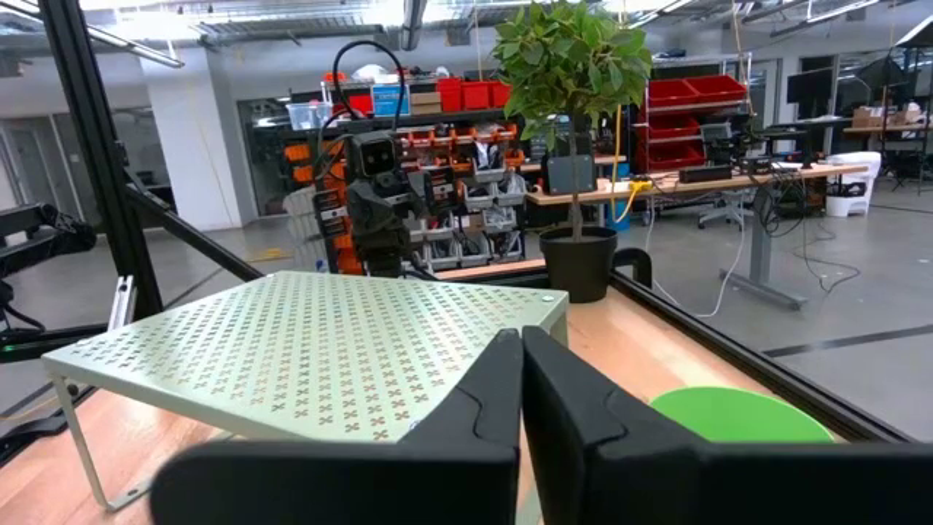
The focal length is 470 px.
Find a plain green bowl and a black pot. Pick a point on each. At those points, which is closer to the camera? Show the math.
Plain green bowl: at (731, 414), depth ≈ 36.7 cm
Black pot: at (578, 261), depth ≈ 68.3 cm
Depths: 36.7 < 68.3
Closer: plain green bowl
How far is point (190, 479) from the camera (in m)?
0.04
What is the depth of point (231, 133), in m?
4.88
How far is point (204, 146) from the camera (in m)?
4.85
